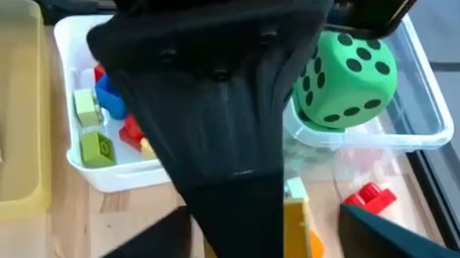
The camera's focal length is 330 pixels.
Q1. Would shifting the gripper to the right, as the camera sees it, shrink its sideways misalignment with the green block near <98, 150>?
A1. No

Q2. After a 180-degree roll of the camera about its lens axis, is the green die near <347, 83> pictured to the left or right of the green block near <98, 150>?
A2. Left

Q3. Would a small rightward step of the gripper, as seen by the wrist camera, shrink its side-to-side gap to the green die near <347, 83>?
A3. Yes

